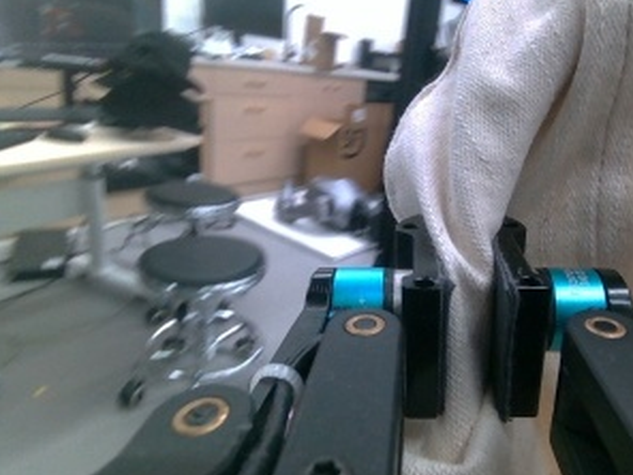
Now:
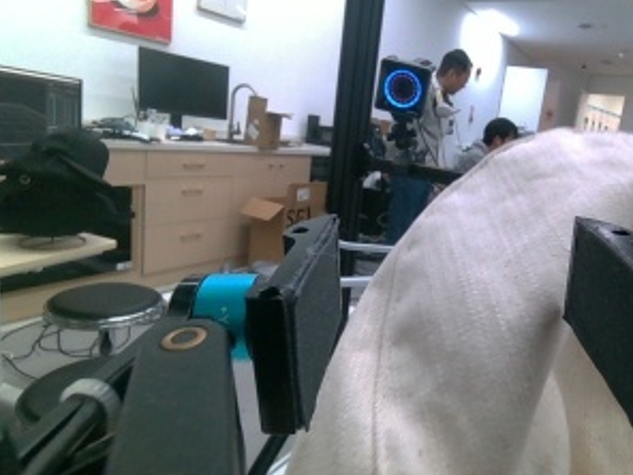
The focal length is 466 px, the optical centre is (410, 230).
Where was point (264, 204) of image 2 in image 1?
[321, 124]
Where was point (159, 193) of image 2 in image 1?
[226, 109]
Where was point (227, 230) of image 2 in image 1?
[287, 149]
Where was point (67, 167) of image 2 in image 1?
[160, 64]
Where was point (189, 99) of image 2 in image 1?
[249, 17]
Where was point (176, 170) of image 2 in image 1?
[240, 87]
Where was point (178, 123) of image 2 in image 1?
[240, 41]
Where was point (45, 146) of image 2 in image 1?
[141, 43]
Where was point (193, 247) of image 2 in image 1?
[256, 163]
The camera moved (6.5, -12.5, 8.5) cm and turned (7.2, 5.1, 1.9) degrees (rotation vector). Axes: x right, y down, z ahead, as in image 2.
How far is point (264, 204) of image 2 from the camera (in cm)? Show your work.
Same point in image 1: (321, 124)
Lens distortion: small
Corrected for the turn = (321, 124) rotated by (-7.2, -5.1, -1.9) degrees = (277, 186)
Disparity in y = 186 − 204 = -18 px
Pixels from centre = 186 − 230 = -44 px
Depth = (focal length × move down − pixels from centre × move ahead) / disparity = (466 × (-12.5) − (-44) × 8.5) / (-18) = (-5825 − (-374)) / (-18) = -5451 / (-18) = 302.8 cm
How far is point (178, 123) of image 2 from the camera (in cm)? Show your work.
Same point in image 1: (240, 41)
Lens distortion: small
Corrected for the turn = (240, 41) rotated by (-7.2, -5.1, -1.9) degrees = (194, 107)
Disparity in x = 194 − 178 = 16 px
Pixels from centre = 194 − 410 = -216 px
Depth = (focal length × move right − pixels from centre × move ahead) / disparity = (466 × 6.5 − (-216) × 8.5) / 16 = (3029 − (-1836)) / 16 = 4865 / 16 = 304.1 cm
